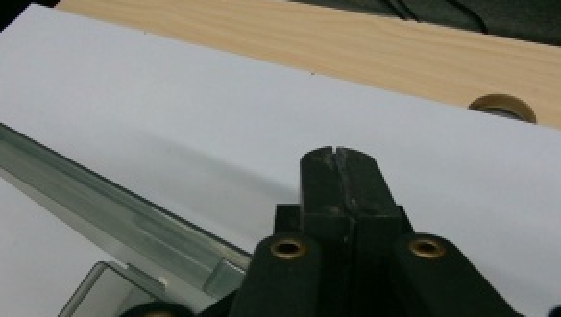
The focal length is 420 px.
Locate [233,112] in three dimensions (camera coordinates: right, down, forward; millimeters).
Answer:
(-38, -38, 348)

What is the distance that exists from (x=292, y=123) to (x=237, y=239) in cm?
9.9

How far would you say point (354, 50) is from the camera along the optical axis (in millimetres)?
377

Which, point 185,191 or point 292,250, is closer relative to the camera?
point 292,250

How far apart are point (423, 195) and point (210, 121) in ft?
0.589

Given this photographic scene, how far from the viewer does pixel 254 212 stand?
0.294m

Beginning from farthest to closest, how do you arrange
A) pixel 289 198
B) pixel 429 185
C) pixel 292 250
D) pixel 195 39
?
pixel 195 39, pixel 289 198, pixel 429 185, pixel 292 250

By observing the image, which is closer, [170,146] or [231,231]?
[231,231]

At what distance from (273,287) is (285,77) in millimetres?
303

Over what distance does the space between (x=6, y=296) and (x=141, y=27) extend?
30.3 centimetres

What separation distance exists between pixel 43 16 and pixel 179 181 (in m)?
0.329

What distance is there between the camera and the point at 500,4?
3.771 ft

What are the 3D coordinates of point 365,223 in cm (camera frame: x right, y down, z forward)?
(1.6, 1.2, 7.7)

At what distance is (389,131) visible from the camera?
0.977ft

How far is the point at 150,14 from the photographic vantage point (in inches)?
19.19

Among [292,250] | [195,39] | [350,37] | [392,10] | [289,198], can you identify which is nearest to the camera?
[292,250]

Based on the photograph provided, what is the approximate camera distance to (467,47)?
1.135 ft

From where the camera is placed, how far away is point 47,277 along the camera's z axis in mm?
311

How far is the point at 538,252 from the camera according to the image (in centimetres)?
23.0

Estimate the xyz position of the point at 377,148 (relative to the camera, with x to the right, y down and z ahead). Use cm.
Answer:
(6.9, -0.7, 29.3)

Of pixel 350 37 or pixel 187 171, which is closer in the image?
pixel 187 171

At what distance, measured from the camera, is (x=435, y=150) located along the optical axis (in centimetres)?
28.0

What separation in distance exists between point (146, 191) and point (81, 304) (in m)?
0.098
